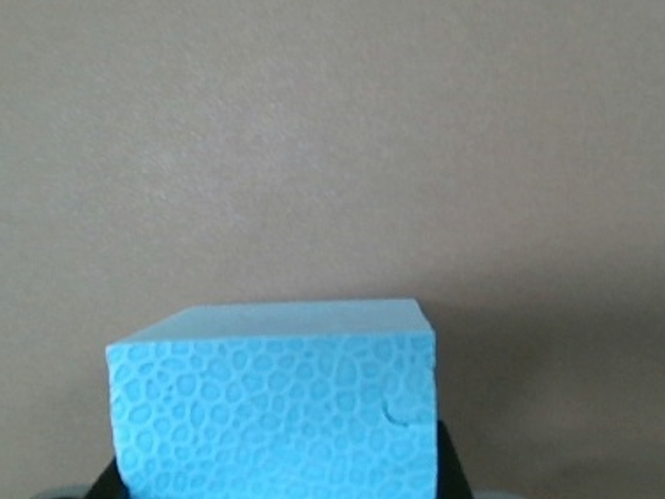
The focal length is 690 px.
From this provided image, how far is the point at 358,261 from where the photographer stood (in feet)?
0.602

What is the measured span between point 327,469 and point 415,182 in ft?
0.274

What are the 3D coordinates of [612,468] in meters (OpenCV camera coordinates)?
(0.073, 0.056, 0.179)

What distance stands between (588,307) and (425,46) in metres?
0.082

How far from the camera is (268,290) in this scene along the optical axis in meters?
0.185

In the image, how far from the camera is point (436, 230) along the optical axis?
0.182 metres

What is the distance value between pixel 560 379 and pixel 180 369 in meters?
0.103

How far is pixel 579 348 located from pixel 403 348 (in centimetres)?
7.5

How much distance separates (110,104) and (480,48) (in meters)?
0.103

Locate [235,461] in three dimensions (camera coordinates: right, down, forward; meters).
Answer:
(-0.018, 0.039, 0.128)

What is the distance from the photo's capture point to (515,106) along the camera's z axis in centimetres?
17.9

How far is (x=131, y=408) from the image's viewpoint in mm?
127

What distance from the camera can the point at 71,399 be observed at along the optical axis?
0.190m

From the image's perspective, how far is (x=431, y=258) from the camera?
0.182 m

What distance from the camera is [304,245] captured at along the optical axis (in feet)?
0.606

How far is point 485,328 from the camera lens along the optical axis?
0.594ft

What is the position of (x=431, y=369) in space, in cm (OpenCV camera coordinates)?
(1.8, 2.2, 12.5)

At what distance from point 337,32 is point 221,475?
11.7 cm
